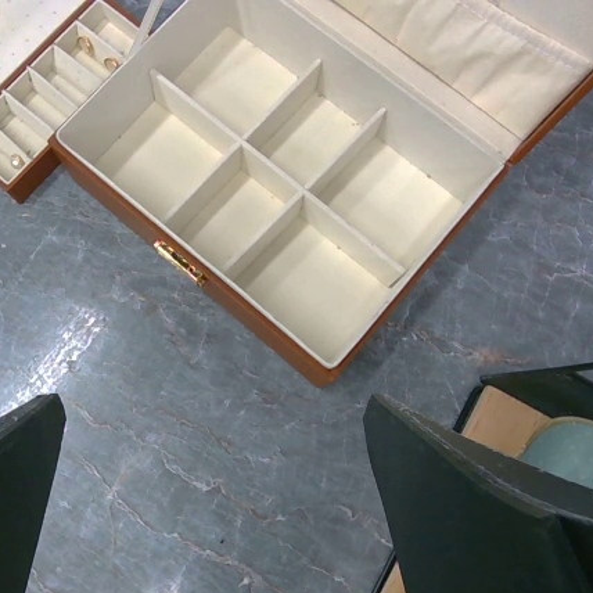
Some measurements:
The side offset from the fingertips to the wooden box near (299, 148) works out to 6.2 centimeters to the right.
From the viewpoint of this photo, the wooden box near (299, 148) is 38.8 centimeters away.
